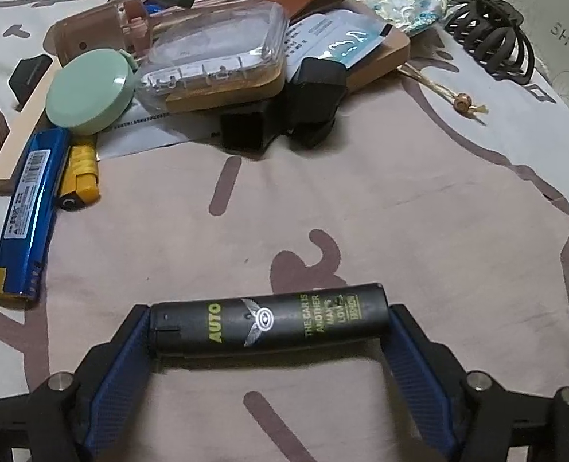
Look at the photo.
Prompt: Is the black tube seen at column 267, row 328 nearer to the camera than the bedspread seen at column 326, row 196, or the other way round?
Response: the black tube

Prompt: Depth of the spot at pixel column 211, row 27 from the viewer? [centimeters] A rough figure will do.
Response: 15 centimeters

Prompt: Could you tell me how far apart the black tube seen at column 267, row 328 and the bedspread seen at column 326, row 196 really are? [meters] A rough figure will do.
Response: 0.07 meters

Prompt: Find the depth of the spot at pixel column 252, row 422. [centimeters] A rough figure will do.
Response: 10 centimeters

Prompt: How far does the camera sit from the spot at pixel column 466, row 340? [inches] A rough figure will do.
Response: 5 inches

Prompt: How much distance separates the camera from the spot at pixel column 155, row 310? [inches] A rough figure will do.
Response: 4 inches

